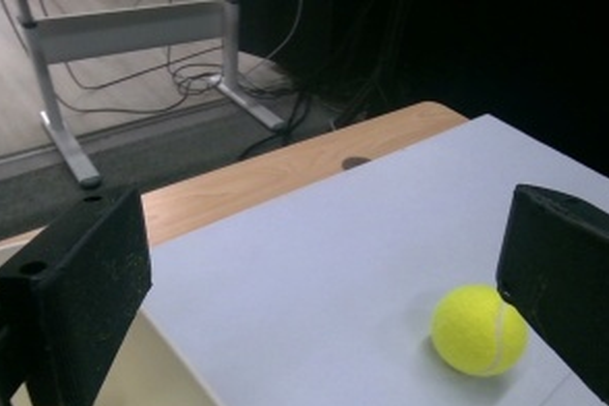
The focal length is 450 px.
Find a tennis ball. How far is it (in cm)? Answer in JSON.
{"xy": [477, 326], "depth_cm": 30.4}
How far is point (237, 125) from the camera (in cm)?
189.9
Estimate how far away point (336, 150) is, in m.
0.599
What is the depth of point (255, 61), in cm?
230.8
